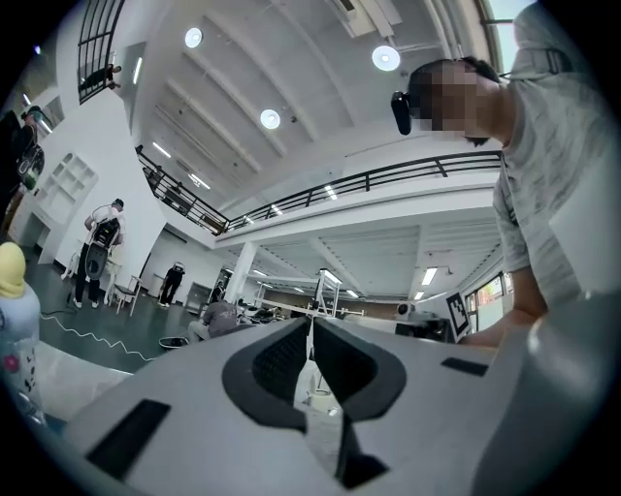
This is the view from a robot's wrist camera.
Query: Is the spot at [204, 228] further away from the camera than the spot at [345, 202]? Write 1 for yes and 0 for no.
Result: 1
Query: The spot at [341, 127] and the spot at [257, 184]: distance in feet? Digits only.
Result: 12.4
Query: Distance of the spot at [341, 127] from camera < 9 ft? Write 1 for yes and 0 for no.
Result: 0
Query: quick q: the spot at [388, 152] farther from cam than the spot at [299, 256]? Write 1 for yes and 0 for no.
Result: 0
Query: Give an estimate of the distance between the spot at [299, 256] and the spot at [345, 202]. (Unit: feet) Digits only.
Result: 8.3
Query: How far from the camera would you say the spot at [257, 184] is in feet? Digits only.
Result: 18.2
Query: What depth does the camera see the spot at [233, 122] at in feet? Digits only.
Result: 13.5
